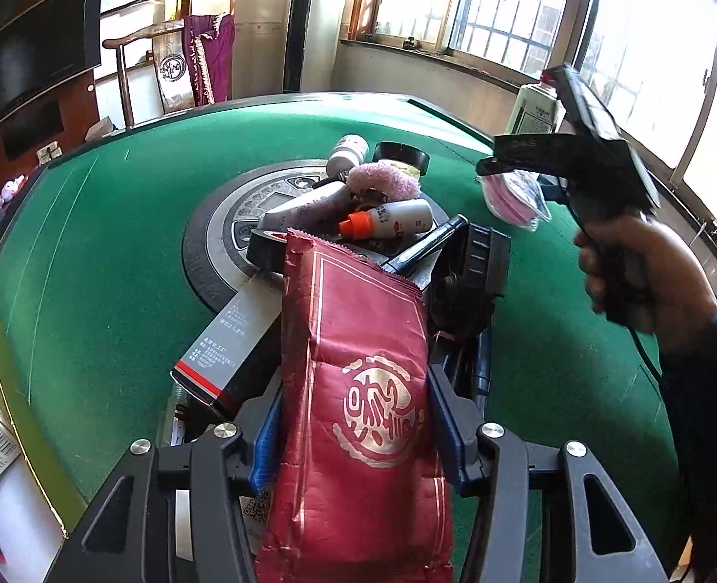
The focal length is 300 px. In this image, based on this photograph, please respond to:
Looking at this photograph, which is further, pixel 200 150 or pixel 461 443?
pixel 200 150

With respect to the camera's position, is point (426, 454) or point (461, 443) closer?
point (461, 443)

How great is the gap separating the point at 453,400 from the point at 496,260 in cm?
9.3

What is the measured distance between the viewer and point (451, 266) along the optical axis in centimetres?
16.5

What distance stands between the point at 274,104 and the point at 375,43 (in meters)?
1.417

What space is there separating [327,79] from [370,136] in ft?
5.215

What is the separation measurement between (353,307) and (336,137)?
1.125 ft

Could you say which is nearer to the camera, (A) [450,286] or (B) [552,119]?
(A) [450,286]

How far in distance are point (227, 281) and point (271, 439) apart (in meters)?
0.136

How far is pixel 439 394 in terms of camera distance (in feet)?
0.317

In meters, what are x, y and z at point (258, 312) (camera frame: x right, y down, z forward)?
(-0.049, 0.010, 0.141)

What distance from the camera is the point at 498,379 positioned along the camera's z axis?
0.557ft

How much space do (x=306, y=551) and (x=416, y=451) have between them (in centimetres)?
5.1

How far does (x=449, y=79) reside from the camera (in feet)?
3.665

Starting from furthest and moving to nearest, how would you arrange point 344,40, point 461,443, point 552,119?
point 344,40, point 552,119, point 461,443

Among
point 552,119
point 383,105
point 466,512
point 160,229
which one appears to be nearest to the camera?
point 466,512

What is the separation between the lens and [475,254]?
6.05 inches

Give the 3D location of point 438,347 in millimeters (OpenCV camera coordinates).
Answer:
(44, 30, 159)

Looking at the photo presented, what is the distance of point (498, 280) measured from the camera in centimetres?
14.9

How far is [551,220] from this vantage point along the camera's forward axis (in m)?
0.330

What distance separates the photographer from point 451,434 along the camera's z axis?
0.248 feet

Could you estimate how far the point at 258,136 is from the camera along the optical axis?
0.355m

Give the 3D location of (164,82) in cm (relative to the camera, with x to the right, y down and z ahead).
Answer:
(-64.1, -70.2, 65.4)
